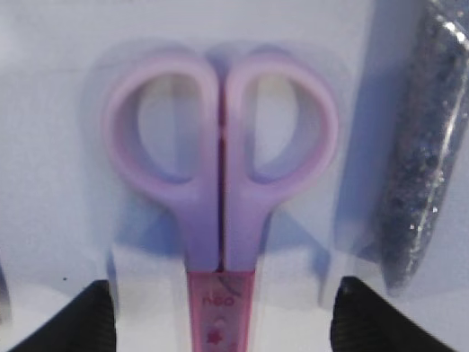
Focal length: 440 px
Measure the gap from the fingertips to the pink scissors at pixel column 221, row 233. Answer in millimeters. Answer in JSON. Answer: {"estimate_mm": 19}
